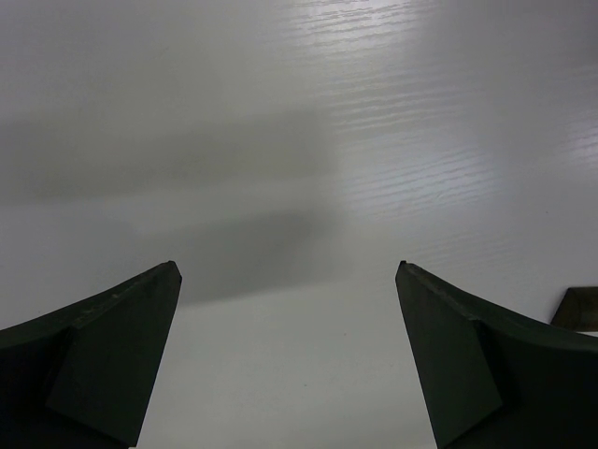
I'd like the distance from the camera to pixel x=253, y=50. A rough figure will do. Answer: 0.16 metres
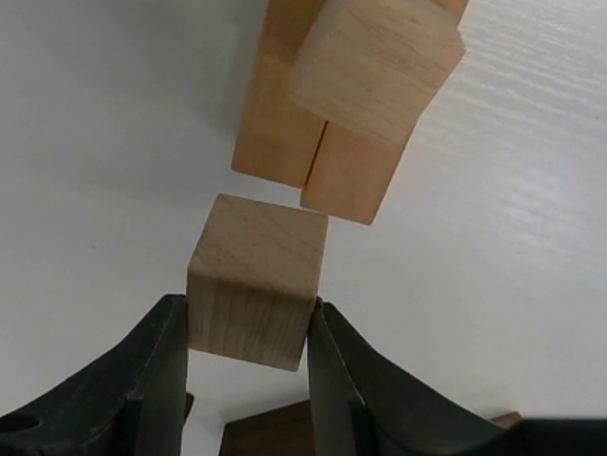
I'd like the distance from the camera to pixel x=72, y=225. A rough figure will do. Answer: 0.22 metres
